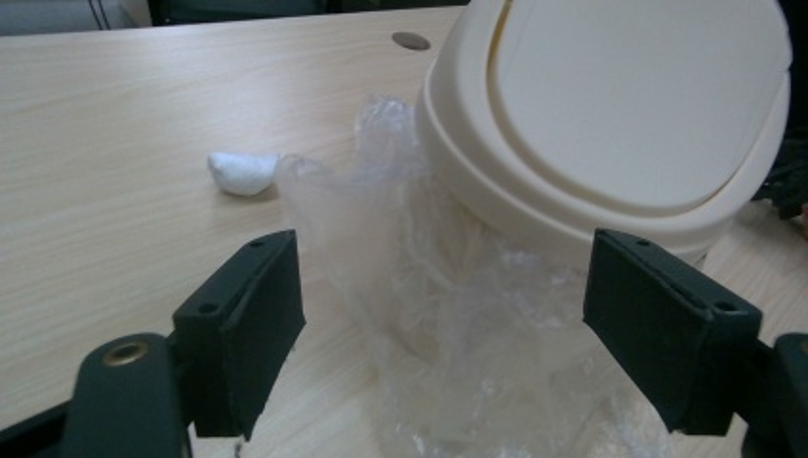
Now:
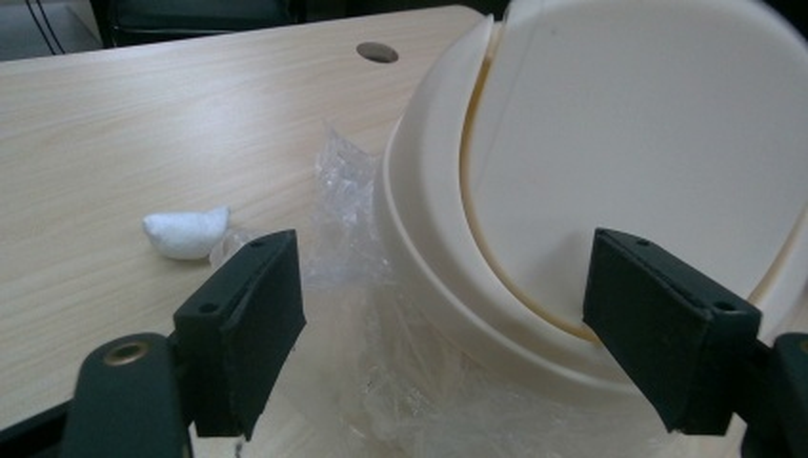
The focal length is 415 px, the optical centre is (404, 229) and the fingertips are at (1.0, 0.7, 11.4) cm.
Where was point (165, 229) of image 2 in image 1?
[227, 164]
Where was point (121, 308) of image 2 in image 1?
[187, 228]
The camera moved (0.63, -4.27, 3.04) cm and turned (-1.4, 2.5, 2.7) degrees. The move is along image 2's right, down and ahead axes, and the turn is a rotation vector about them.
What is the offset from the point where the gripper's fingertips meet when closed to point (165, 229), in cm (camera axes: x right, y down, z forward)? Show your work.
Match in image 1: (227, 164)
Lens distortion: small
With the camera's turn undone = (227, 164) rotated by (1.4, -2.5, -2.7) degrees = (201, 161)
Shift in y = 161 - 229 = -68 px
Pixels from centre = 161 - 229 = -68 px
Depth = (focal length * move down - pixels from centre * move ahead) / shift = (415 * (-4.27) - (-68) * 3.04) / (-68) = (-1772.05 - (-206.72)) / (-68) = -1565.33 / (-68) = 23.0 cm
Right of the camera = (x - centre x) * depth / focal length = (165 - 404) * 23.0 / 415 = -13.2 cm
Down from the camera = (y - centre y) * depth / focal length = (229 - 229) * 23.0 / 415 = 0.0 cm
From the fingertips = (right, down, depth) - fingertips = (-13.2, 0.0, 23.0) - (1.0, 0.7, 11.4) = (-14.2, -0.7, 11.6) cm
Between the fingers? no
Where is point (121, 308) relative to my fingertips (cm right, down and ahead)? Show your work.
Match in image 1: (187, 228)
Lens distortion: small
With the camera's turn undone = (187, 228) rotated by (1.4, -2.5, -2.7) degrees = (163, 229)
Shift in y = 229 - 308 = -79 px
Pixels from centre = 229 - 229 = 0 px
Depth = (focal length * move down - pixels from centre * move ahead) / shift = (415 * (-4.27) - 0 * 3.04) / (-79) = (-1772.05 - 0) / (-79) = -1772.05 / (-79) = 22.4 cm
Right of the camera: about -15.5 cm
Down from the camera: about 4.3 cm
From the fingertips = (right, down, depth) - fingertips = (-15.5, 4.3, 22.4) - (1.0, 0.7, 11.4) = (-16.5, 3.6, 11.0) cm
Between the fingers? no
